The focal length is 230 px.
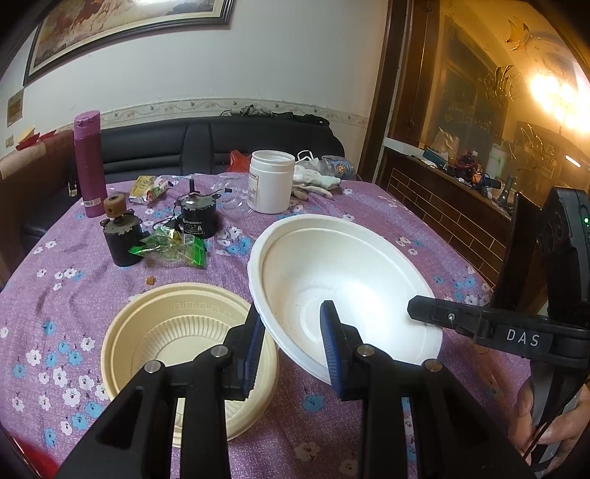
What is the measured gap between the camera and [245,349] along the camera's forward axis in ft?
0.27

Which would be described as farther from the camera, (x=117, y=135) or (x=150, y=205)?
(x=117, y=135)

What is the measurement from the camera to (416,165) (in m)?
1.05

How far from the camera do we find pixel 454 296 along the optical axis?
1.009 ft

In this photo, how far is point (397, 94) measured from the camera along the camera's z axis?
3.605ft

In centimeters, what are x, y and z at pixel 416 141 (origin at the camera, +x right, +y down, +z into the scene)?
(83.3, -73.0, 125.7)

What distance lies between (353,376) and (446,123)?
1508 mm

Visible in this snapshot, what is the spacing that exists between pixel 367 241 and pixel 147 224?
36.5cm

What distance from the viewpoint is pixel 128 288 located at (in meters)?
0.23

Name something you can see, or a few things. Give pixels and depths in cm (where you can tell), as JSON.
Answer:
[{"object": "white bowl", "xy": [343, 273], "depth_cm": 18.8}, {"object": "cream bowl", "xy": [184, 332], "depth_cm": 19.8}, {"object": "purple tablecloth", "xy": [74, 280]}]

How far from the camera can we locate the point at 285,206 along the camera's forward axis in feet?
1.45

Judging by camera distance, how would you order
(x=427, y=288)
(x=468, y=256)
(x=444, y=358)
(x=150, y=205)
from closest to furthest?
(x=427, y=288) → (x=444, y=358) → (x=150, y=205) → (x=468, y=256)

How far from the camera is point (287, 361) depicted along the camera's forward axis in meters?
0.20

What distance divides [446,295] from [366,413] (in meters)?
0.34

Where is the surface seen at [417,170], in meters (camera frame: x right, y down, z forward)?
(0.667, -0.420, 1.045)

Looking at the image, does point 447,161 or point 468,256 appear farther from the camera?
point 447,161

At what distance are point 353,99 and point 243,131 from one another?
946 mm

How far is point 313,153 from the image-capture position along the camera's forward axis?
140.9 cm
